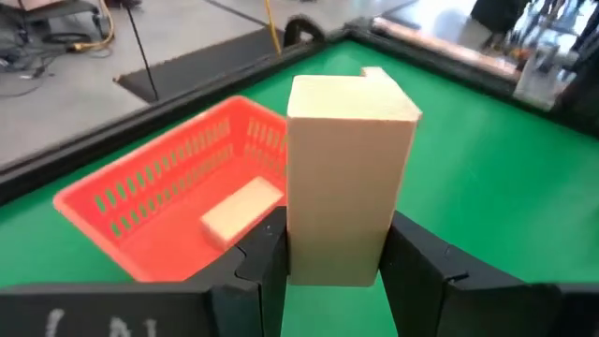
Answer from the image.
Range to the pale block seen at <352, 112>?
0.071 m

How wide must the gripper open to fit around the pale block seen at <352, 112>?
0.029 m

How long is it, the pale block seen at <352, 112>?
0.068 m

